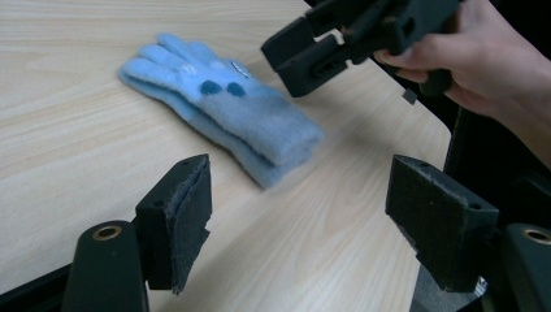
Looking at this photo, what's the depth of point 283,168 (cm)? Point 283,168 sits about 17.9 cm away.
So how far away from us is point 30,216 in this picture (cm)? Roughly 11.2 cm from the viewpoint.
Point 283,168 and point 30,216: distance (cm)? They're about 12.4 cm apart.
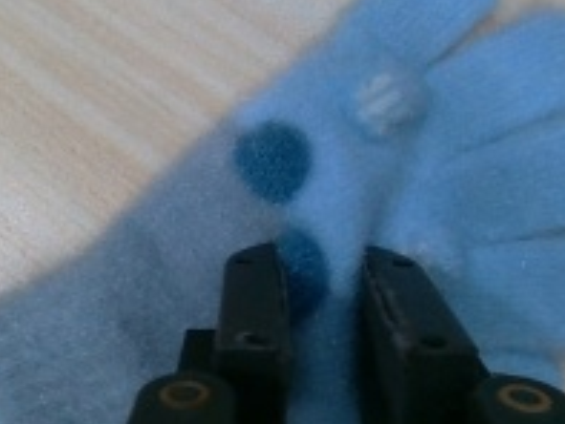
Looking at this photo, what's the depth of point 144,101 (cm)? Point 144,101 sits about 11.7 cm away.
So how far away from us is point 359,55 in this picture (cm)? Roughly 11.3 cm from the viewpoint.
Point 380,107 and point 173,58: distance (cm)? They're about 4.4 cm apart.
